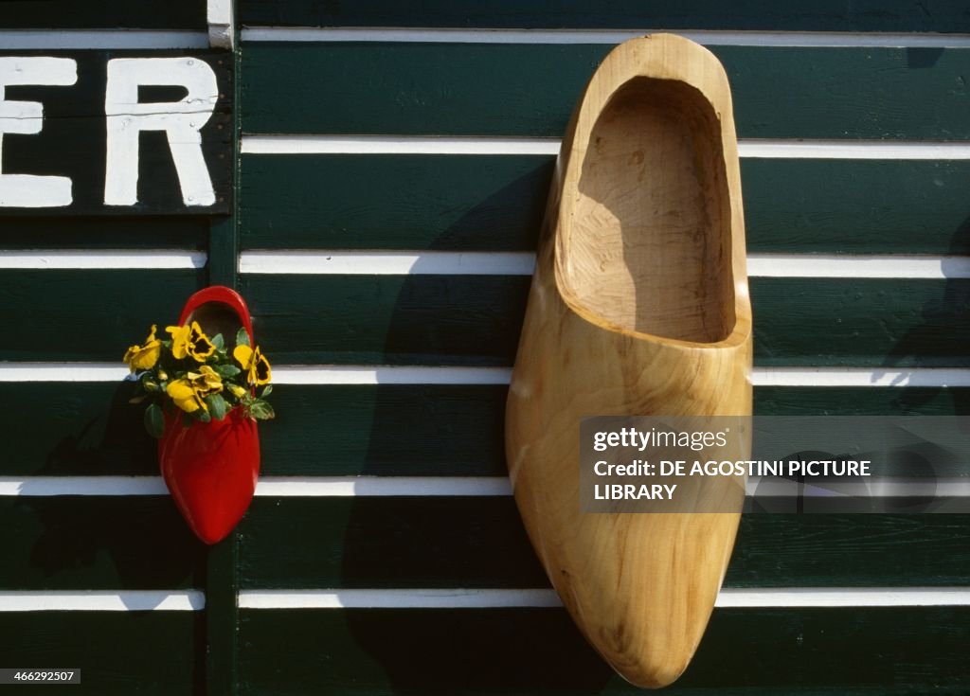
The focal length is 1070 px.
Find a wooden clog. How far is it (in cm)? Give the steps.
Pixel: (633, 344)
Edge pixels: (618, 669), (661, 34)
Span in pixels = √((661 - 618)² + (669 - 34)²) = 636 px
True span ≈ 69.7 cm
Depth = focal length × true span / span in pixels = 1070 × 69.7 / 636 = 117.3 cm
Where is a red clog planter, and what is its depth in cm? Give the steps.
Pixel: (212, 445)
Edge pixels: (208, 542), (216, 286)
Span in pixels = √((216 - 208)² + (542 - 286)²) = 256 px
True span ≈ 28.1 cm
Depth = focal length × true span / span in pixels = 1070 × 28.1 / 256 = 117.4 cm
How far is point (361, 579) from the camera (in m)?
1.254
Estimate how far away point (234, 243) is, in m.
1.245
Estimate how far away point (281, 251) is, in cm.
126.2
